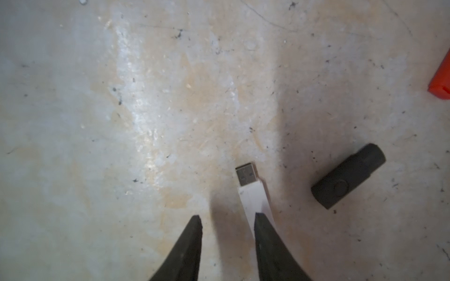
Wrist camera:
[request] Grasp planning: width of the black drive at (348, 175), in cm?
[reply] 1.9 cm.
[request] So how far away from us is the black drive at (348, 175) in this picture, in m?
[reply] 0.110 m.
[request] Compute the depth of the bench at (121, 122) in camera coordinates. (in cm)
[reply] 10.1 cm.
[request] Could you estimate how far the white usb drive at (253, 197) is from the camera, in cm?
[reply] 11.1 cm.
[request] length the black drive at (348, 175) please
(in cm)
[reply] 5.6 cm.
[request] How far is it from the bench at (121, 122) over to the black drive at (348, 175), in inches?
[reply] 6.2 in.
